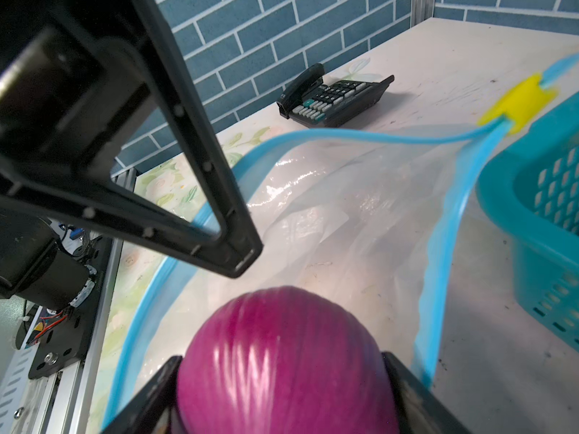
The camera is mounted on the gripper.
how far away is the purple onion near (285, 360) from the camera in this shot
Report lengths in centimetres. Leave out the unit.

6.3

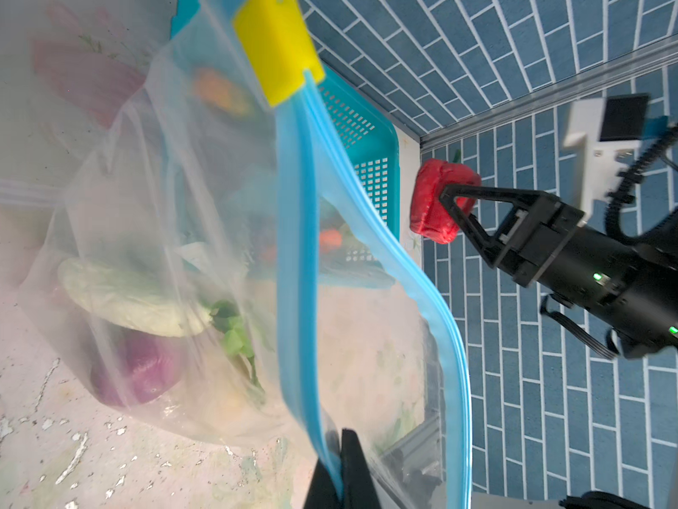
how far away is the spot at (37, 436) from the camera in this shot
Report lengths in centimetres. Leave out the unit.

23.9

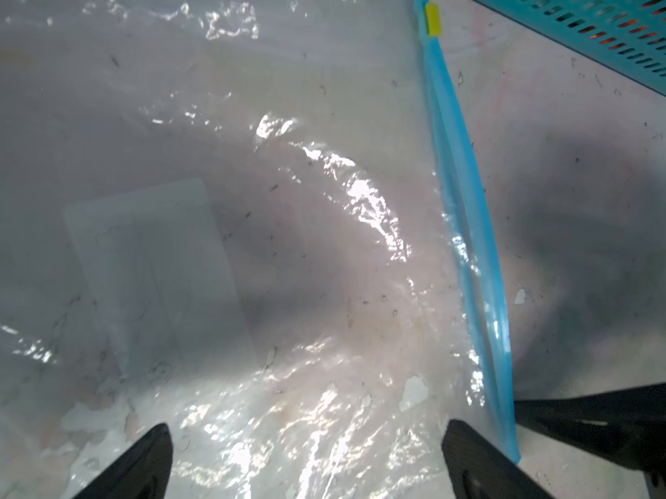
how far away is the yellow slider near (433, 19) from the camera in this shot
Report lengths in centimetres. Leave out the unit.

17.0

